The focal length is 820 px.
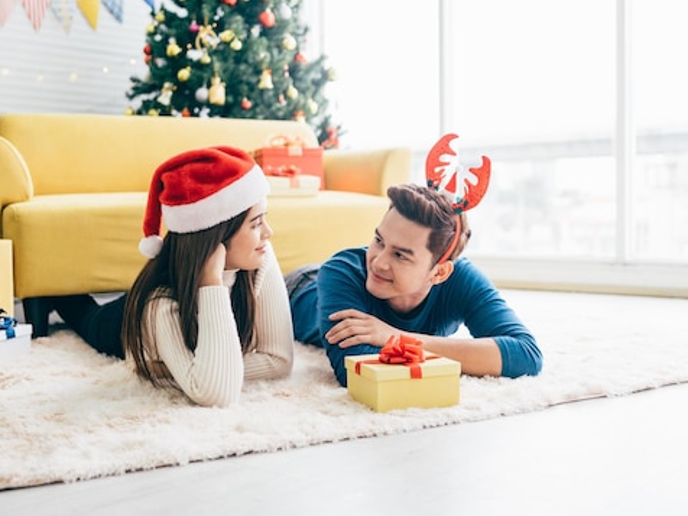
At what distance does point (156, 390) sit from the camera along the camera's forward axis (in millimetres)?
1788

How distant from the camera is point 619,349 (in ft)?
7.37

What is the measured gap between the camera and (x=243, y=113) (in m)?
4.34

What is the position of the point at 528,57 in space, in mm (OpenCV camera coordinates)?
(1026, -1118, 4504)

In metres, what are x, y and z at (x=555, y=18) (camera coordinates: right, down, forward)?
(1.14, -1.30, 4.36)

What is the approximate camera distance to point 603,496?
1.14m

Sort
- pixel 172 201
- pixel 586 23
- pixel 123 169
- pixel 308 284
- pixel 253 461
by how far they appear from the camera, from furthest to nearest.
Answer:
pixel 586 23 > pixel 123 169 > pixel 308 284 > pixel 172 201 > pixel 253 461

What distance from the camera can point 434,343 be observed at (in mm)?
1790

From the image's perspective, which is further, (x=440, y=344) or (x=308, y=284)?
(x=308, y=284)

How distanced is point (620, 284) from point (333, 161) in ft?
4.94

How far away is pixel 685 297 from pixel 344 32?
9.29 ft

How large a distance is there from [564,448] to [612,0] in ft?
10.8

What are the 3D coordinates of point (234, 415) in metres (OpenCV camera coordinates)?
(-0.21, 0.30, 1.57)

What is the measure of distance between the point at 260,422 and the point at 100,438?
0.28m

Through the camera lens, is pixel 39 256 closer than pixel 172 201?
No

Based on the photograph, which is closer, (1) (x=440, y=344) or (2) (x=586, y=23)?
(1) (x=440, y=344)

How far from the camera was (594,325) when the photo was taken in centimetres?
270

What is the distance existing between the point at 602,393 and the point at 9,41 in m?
3.60

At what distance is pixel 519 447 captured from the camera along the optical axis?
1384 millimetres

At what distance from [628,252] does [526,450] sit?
9.19 ft

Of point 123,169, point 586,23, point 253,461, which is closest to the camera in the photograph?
point 253,461

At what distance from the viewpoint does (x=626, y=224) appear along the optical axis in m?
3.93

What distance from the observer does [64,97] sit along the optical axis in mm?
4405
